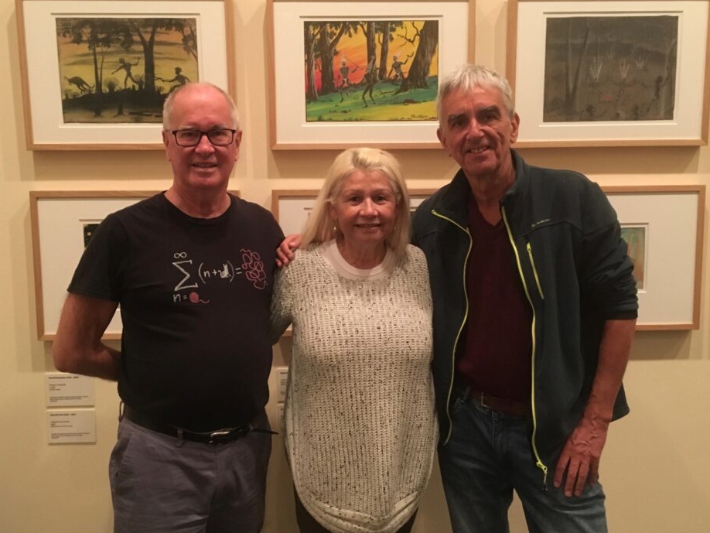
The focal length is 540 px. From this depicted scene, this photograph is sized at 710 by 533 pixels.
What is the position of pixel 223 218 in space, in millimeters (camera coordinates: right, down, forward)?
(-298, -108, 1213)

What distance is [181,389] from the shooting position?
3.74ft

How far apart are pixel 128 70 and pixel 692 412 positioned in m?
1.99

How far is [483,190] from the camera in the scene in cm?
125

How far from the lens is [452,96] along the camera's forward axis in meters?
1.20

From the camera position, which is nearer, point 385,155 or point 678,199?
point 385,155

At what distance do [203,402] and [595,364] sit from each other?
0.88 m

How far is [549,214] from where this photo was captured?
3.85 ft

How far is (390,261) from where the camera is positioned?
1281 mm

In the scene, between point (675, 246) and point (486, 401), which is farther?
point (675, 246)

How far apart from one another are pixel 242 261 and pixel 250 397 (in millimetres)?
303

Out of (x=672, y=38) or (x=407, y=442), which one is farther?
(x=672, y=38)

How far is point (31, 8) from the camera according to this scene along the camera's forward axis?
4.78 ft

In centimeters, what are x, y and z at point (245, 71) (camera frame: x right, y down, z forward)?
(-31, -56, 154)

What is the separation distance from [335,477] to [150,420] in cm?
43

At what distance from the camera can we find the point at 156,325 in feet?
3.76

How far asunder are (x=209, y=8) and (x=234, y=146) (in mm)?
542

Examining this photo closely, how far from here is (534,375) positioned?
1.18m

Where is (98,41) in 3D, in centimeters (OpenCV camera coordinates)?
(-71, -62, 148)

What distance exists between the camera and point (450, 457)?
134 centimetres

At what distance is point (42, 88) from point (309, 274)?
96 cm
